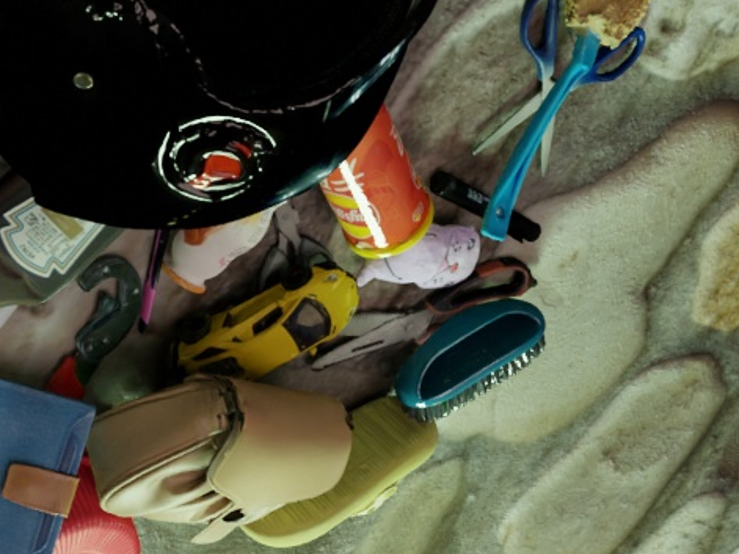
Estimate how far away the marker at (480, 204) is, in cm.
116.5
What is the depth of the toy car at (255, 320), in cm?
108.8
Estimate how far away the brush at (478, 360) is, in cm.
119.7
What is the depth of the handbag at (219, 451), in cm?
107.3
